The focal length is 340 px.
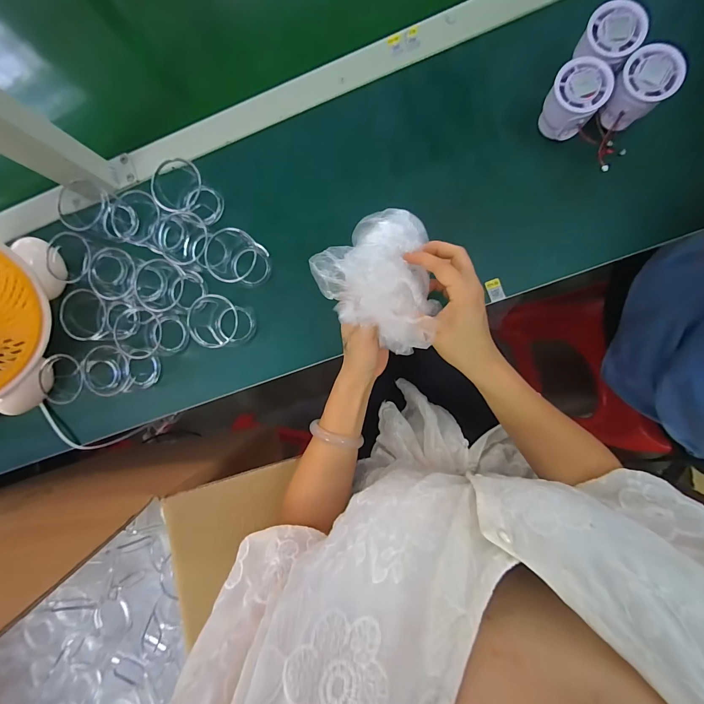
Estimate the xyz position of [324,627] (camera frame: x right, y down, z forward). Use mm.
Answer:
(-16, 158, 194)

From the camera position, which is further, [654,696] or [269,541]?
[269,541]

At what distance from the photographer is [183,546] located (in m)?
0.355

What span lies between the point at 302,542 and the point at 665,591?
0.832 ft

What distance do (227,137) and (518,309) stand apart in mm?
960

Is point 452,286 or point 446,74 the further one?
point 446,74

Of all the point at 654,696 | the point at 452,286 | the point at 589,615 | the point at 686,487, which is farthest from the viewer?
the point at 686,487

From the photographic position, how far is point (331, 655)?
0.605ft

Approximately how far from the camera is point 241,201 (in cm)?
43.2

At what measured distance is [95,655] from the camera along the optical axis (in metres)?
0.445

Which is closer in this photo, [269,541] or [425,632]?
[425,632]

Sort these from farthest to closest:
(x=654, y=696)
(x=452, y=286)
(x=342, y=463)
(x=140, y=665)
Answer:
(x=140, y=665), (x=342, y=463), (x=452, y=286), (x=654, y=696)

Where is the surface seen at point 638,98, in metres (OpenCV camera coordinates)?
(0.279, -0.247, 0.329)

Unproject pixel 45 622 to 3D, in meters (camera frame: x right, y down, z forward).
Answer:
(-0.406, 0.358, 0.447)

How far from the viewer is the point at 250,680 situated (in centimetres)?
18.0

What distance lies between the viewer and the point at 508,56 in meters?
0.389

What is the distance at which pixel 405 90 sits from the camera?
0.398m

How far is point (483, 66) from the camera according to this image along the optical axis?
0.392 meters

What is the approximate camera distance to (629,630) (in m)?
0.168

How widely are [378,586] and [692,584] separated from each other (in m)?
0.173

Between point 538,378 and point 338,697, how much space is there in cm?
101.9

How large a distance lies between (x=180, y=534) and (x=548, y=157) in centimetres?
57.6

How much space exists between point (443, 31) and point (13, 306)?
23.50 inches
